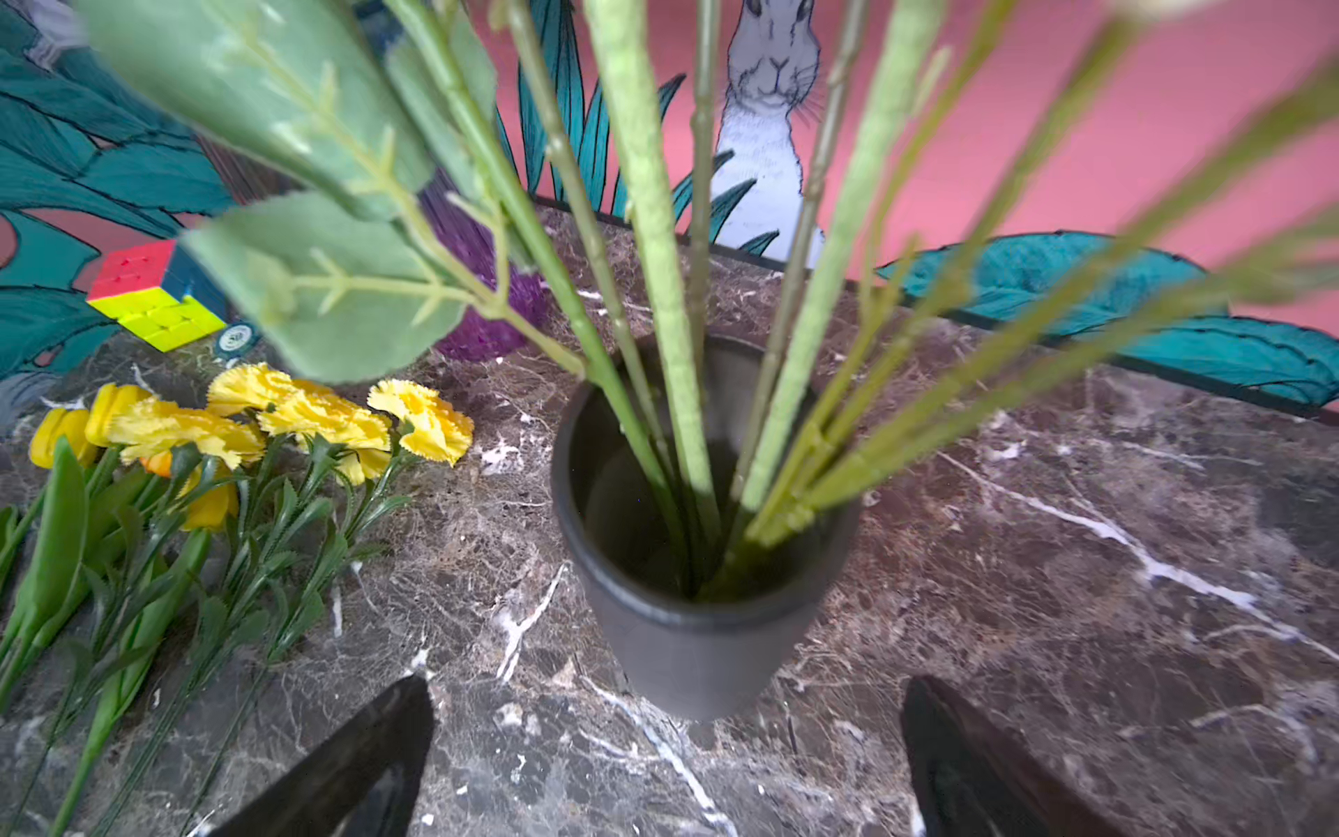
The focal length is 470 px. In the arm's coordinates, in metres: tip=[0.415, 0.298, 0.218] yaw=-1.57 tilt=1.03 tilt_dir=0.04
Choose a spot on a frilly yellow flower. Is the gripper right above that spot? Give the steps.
Frilly yellow flower: pixel (439, 440)
Where the gripper would land: (686, 729)
Offset right in the picture ≈ -0.160 m
Offset up in the picture ≈ 0.151 m
Picture right, in the arm's axes = (cos(yaw), sin(yaw)) = (cos(-1.57), sin(-1.57)) = (0.001, -1.000)
Picture up, in the arm's axes = (-sin(yaw), cos(yaw)) = (1.000, 0.001)
Move = offset right × picture right + offset up × picture up = -0.160 × (0.001, -1.000) + 0.151 × (1.000, 0.001) = (0.151, 0.160) m
New position = tip + move = (0.415, 0.298) + (0.151, 0.160) = (0.566, 0.458) m
Length of the move = √(0.151² + 0.160²) = 0.220 m
Lined up (within 0.02 m)? 0.220 ≥ 0.02, so no
